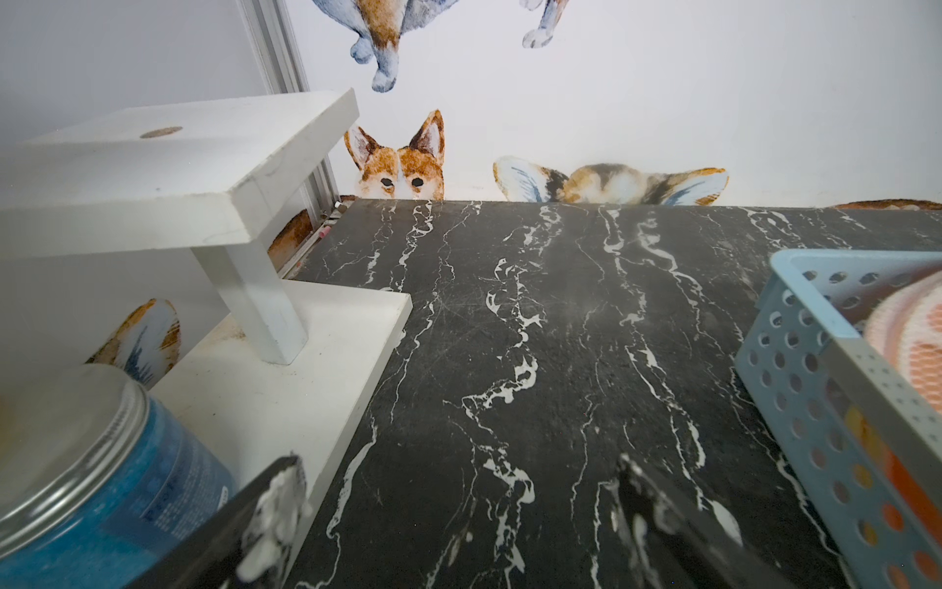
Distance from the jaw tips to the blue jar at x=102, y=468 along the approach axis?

Around 0.008 meters forward.

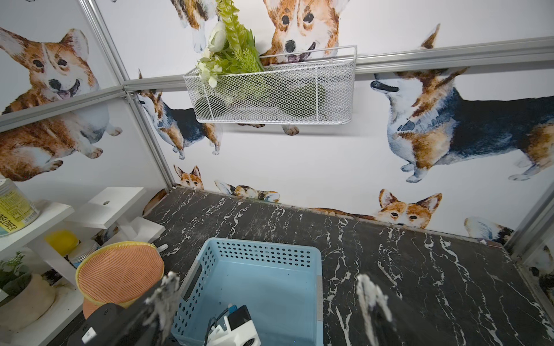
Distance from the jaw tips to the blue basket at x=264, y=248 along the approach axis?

Around 0.305 meters forward.

